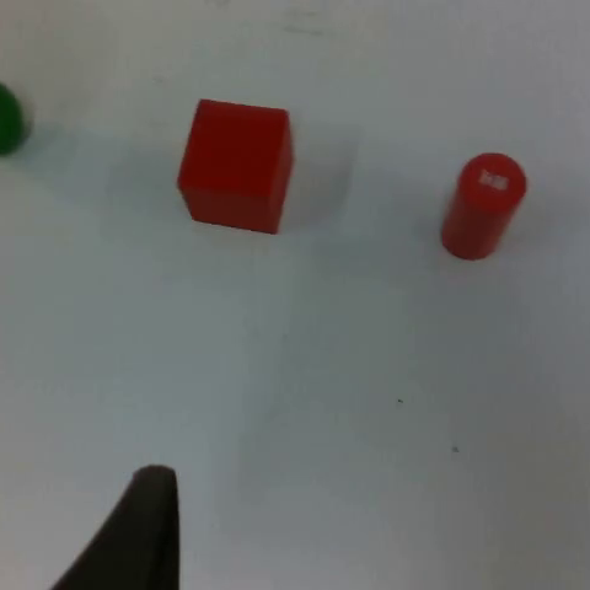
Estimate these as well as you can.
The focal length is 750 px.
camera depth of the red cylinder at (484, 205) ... 34 centimeters
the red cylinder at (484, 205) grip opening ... 3 centimeters
